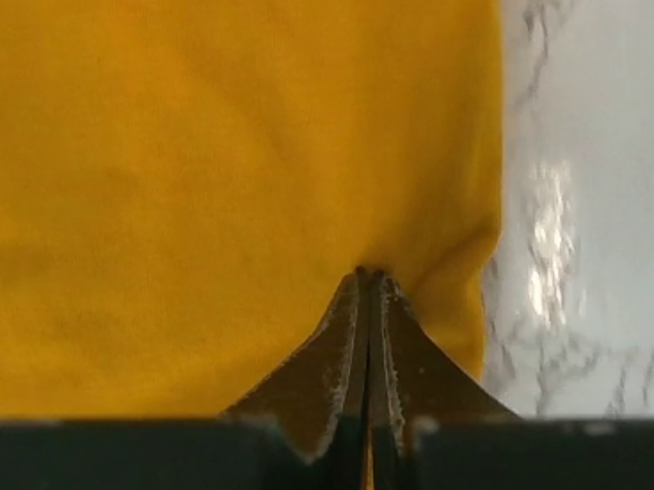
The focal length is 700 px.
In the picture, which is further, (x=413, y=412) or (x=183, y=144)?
(x=183, y=144)

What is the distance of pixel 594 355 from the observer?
152mm

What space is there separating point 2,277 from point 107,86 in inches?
1.85

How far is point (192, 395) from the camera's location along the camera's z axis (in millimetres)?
155

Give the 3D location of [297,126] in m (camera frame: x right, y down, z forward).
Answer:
(-0.006, -0.025, 0.144)

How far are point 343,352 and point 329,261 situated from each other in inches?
1.92

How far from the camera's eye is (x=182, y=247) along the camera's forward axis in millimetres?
150

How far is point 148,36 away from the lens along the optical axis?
0.143 m

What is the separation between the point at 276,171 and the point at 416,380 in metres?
0.069

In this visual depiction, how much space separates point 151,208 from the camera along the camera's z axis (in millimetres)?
149

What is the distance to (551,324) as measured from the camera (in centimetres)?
15.2

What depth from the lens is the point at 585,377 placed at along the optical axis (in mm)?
153

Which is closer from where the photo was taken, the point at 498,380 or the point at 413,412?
the point at 413,412

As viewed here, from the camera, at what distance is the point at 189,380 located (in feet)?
0.506

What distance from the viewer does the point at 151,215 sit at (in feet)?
0.490

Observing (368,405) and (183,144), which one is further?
(183,144)

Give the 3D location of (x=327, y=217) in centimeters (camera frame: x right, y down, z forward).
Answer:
(0.0, -0.6, 14.7)

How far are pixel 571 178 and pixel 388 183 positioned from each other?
0.130ft

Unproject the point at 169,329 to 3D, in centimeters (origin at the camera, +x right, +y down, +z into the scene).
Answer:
(-3.3, 1.8, 15.2)

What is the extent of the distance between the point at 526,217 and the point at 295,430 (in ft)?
0.297
